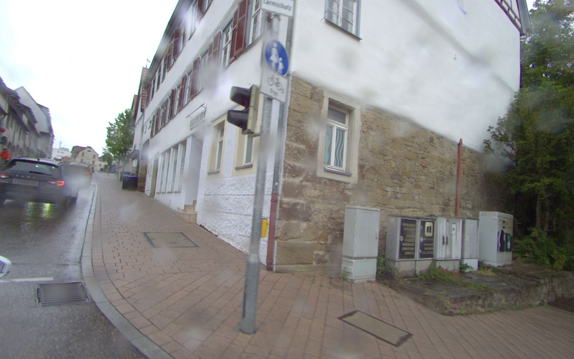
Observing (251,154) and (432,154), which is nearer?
(251,154)

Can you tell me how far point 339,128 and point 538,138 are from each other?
24.0 feet

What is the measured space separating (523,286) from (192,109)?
11566 millimetres

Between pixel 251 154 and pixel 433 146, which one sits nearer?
pixel 251 154

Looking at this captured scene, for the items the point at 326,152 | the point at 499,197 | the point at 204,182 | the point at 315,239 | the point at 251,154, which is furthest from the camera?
the point at 499,197

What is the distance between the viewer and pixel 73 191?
10.8 meters

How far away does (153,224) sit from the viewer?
856 centimetres

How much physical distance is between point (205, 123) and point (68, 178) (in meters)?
4.31

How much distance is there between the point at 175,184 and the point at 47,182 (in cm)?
478

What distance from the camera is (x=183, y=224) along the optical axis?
936cm

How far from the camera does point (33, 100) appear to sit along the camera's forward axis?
216 ft

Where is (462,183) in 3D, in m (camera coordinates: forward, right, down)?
(9.92, 5.88, -0.14)

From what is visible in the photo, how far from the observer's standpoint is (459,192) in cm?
956

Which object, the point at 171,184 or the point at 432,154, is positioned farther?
the point at 171,184

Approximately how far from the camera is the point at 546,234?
9968 millimetres

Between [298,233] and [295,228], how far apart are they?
0.11 metres

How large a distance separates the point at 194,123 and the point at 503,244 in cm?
1104

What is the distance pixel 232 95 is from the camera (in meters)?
3.34

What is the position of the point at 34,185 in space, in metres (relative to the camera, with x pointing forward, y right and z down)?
(8.25, -7.09, -0.06)

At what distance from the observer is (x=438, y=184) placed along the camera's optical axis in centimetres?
896

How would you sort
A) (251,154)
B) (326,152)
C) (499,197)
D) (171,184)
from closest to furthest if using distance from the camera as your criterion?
(326,152) < (251,154) < (499,197) < (171,184)

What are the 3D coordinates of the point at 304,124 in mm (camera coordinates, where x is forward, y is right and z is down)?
(5921, 333, -1229)

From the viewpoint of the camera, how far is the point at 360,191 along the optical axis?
22.6 ft
